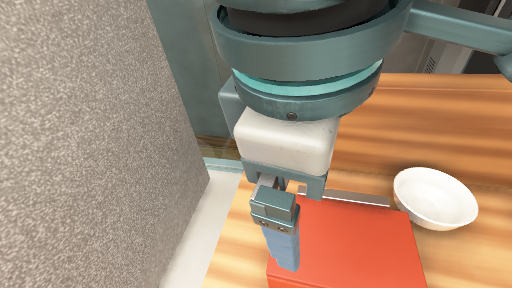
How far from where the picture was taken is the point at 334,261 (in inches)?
11.17

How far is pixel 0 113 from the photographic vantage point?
0.490 m

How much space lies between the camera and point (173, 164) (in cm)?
112.0

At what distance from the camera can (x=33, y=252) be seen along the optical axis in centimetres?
57.2

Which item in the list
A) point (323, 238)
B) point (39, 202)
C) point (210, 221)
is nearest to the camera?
point (323, 238)

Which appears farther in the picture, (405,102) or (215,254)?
(215,254)

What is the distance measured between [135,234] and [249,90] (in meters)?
1.023

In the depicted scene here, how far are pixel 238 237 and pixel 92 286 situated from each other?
0.684 meters

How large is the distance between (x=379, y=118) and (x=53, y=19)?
78.0cm

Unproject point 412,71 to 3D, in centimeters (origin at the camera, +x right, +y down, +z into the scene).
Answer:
(80.2, -37.1, 117.4)

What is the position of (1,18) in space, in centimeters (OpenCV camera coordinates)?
(-53.2, -26.2, 47.9)

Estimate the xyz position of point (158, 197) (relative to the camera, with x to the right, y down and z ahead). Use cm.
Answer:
(-43.8, 24.0, 103.0)

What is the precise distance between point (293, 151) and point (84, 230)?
0.856m

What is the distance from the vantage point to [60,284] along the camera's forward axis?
2.110 ft

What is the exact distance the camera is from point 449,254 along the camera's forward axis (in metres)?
0.336

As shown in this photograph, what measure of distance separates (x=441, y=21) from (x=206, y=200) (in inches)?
58.32

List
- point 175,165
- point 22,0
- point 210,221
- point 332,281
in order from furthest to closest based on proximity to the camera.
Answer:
point 210,221
point 175,165
point 22,0
point 332,281

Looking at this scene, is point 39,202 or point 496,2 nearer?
point 39,202

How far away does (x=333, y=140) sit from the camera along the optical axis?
8.4cm

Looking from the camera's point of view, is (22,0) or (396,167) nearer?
(396,167)

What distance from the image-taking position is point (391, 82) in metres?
0.346

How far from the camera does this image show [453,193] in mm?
376

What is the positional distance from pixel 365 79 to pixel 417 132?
0.367 metres
